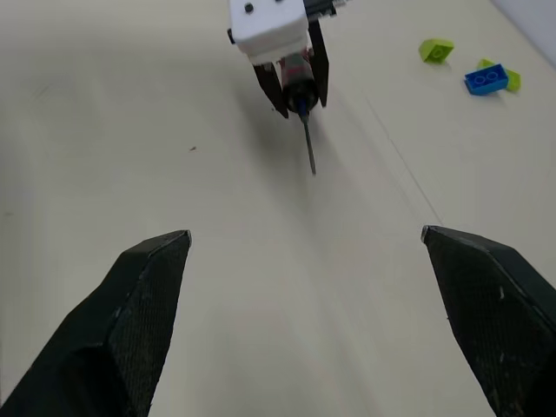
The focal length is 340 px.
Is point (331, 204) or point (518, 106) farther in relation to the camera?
point (518, 106)

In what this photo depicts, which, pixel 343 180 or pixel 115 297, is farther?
pixel 343 180

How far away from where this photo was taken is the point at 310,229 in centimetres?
31.5

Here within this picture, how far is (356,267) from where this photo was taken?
30.6cm

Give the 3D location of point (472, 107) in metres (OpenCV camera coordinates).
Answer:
(0.277, -0.140, 0.462)

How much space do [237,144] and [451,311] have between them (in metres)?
0.282

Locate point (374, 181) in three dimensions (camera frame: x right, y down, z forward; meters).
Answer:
(0.111, -0.030, 0.362)

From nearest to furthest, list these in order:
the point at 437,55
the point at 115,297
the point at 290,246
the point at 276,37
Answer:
1. the point at 115,297
2. the point at 276,37
3. the point at 290,246
4. the point at 437,55

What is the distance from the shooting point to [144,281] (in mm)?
69

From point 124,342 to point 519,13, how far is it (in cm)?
79.8

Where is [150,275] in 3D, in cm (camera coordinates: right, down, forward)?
(-2.5, 1.4, 7.3)

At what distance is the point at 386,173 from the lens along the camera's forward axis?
370mm

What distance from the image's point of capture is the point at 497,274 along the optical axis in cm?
6.9

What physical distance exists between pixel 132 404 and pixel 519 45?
75.4cm

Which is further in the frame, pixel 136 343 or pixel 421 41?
pixel 421 41

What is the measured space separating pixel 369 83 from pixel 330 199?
19.2cm

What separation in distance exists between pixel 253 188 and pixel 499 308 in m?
0.265

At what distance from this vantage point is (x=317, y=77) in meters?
0.300

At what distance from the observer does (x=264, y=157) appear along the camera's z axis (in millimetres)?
341

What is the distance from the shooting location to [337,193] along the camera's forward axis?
13.49 inches

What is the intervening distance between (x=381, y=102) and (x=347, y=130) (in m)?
0.079

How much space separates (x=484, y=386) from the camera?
0.238ft

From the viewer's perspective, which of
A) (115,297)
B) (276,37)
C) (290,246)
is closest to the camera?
(115,297)
